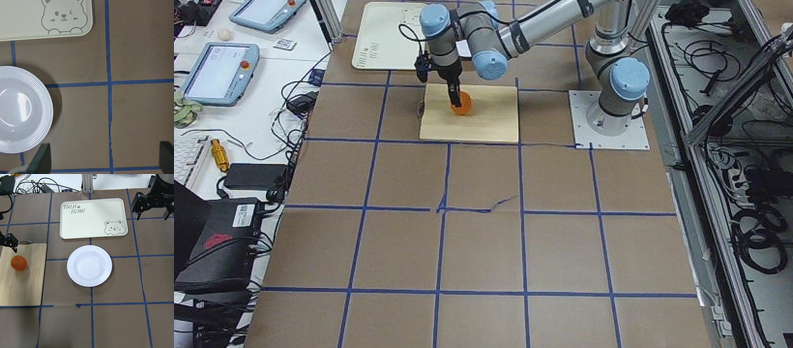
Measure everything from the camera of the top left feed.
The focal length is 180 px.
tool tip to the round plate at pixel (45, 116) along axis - 0.287 m
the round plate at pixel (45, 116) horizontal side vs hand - Left
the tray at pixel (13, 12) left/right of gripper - Left
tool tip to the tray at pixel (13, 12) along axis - 0.307 m
